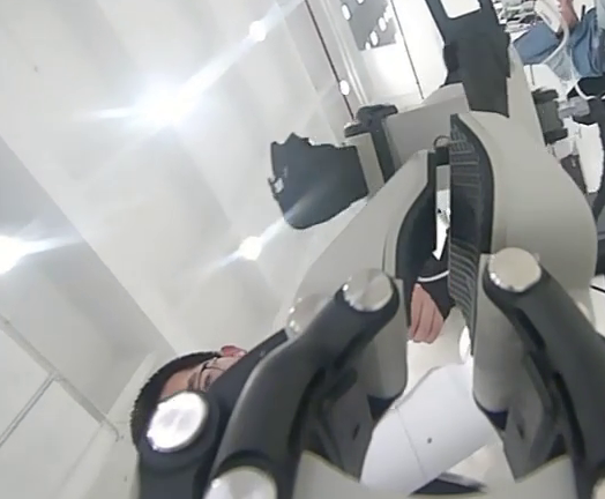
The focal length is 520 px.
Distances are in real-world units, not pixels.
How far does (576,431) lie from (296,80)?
7.029 meters

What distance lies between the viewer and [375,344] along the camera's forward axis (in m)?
0.086

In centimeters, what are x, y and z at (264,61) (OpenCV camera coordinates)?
(-43.9, -235.3, 637.6)

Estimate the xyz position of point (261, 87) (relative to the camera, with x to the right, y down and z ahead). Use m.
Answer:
(-0.462, -2.006, 6.325)

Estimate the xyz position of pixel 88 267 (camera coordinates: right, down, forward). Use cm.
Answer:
(-171.8, 6.2, 513.7)

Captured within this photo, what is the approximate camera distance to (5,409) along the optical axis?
4691mm

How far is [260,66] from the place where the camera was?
249.23 inches

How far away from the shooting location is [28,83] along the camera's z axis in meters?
4.682

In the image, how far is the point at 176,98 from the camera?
5.583 m

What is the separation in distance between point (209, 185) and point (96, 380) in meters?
1.972

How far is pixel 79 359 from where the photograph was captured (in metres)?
5.111

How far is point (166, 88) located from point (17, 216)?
170.1 centimetres

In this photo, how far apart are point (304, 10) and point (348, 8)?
61.5 centimetres

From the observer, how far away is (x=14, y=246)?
4750 mm

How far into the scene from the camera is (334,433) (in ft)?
0.279

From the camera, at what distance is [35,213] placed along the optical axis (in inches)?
191.26
